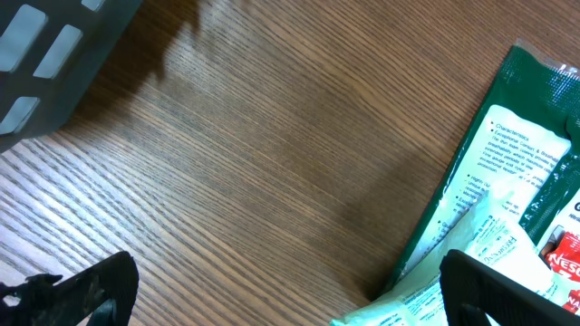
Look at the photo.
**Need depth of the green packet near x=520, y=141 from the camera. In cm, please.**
18

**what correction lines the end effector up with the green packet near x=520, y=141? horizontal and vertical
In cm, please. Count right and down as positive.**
(14, -1)

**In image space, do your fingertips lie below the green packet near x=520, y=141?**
yes

